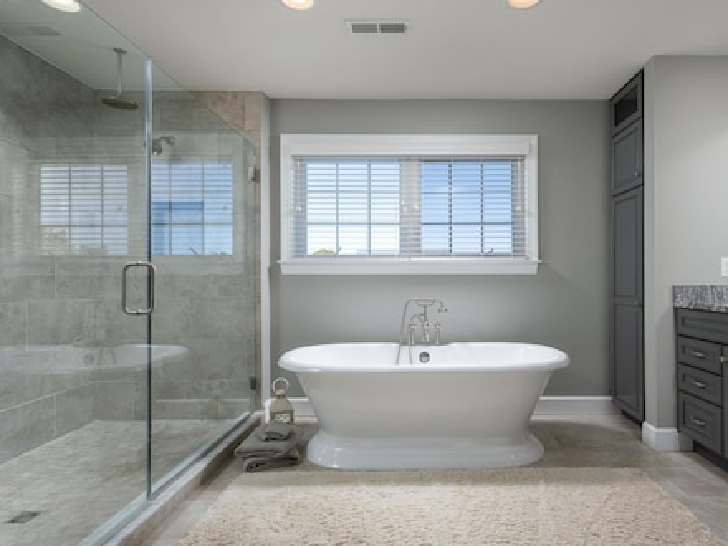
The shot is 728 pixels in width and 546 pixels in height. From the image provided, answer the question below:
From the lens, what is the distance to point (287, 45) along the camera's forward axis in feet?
8.85

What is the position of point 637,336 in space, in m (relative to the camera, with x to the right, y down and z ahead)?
(1.84, 0.43, 2.77)

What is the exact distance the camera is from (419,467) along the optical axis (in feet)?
8.02

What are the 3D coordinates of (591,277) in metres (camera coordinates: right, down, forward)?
(1.76, 0.03, 3.25)

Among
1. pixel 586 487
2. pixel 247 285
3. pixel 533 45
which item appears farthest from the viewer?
pixel 247 285

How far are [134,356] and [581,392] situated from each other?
297 cm

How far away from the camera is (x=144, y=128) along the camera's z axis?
7.81ft

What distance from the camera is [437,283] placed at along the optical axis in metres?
3.38

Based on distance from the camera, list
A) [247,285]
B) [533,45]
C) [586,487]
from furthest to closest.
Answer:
[247,285] → [533,45] → [586,487]

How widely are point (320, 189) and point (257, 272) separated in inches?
31.0

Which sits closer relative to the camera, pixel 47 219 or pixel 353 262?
pixel 47 219

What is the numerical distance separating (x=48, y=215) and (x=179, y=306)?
746mm

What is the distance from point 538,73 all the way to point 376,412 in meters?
2.40

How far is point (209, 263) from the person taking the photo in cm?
301

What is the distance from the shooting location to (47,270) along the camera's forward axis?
7.76 ft

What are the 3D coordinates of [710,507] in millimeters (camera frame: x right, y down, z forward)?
(1604, 1083, 1867)

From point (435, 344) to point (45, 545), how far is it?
2.28m

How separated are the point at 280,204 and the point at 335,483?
206cm

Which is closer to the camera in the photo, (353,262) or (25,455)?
(25,455)

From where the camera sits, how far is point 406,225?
3.42 m

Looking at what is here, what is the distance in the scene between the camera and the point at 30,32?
2195 mm

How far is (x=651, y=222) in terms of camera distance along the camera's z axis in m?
2.59
